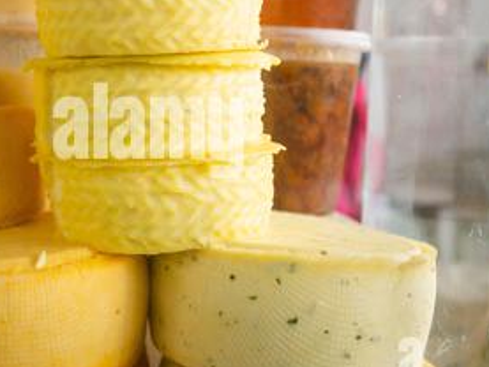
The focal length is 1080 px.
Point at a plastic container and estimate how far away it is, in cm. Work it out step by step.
Pixel: (311, 113)
Edges: (304, 212), (316, 30)
Span in the image = √((316 − 304)² + (212 − 30)²) = 182 px
Physical span ≈ 11.5 cm
Depth = focal length × physical span ÷ span in the image = 1080 × 11.5 ÷ 182 = 68.2 cm
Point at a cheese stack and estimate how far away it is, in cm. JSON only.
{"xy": [154, 96], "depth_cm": 51.7}
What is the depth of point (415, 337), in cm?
52.4
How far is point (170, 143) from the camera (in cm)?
51.8
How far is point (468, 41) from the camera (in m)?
0.643
